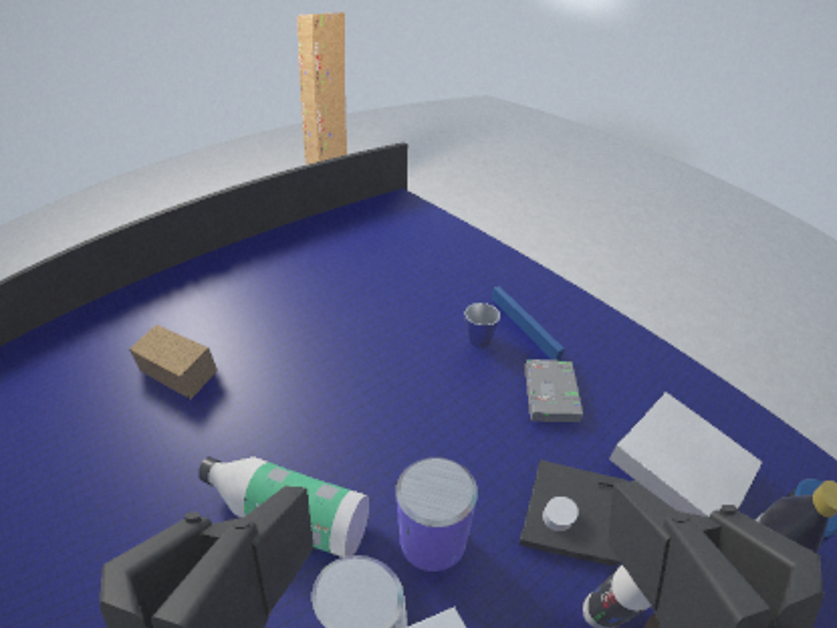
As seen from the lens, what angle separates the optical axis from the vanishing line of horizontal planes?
~39 deg
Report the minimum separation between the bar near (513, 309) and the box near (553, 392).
~1.3 cm
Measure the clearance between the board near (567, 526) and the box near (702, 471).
~1.8 cm
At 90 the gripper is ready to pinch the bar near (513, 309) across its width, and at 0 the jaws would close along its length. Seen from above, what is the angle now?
~61 deg
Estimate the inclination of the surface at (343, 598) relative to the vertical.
~90 deg
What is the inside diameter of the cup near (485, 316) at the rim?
~4.8 cm
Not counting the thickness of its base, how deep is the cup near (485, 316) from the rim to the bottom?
~4.5 cm
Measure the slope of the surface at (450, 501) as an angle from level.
~0 deg
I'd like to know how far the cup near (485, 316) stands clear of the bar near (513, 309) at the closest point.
~5.0 cm
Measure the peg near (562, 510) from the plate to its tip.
~1.5 cm
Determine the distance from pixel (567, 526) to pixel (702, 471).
~18.9 cm
